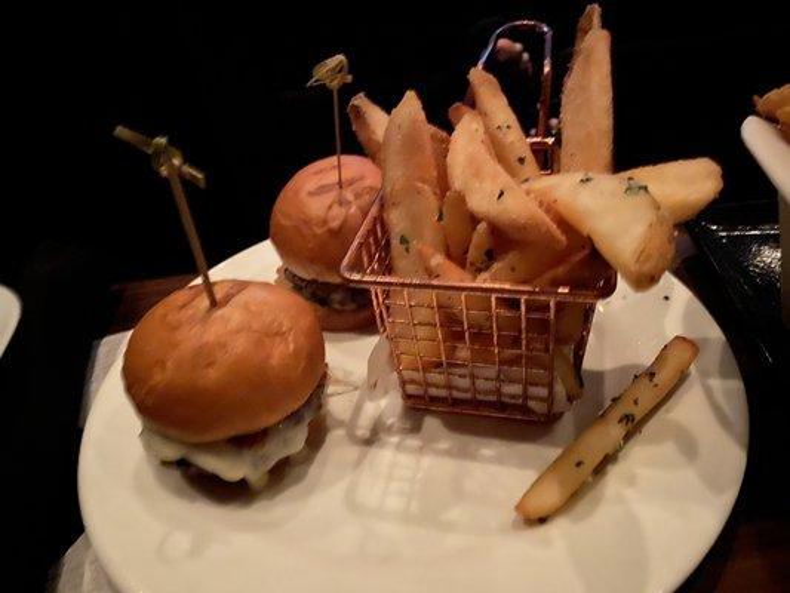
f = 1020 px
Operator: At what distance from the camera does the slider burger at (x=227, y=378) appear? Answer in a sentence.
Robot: The depth is 378 millimetres.
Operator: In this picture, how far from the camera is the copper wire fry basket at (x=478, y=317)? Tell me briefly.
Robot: Close to 384 millimetres.
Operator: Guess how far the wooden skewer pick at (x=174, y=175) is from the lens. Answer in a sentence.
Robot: It's roughly 357 millimetres from the lens.
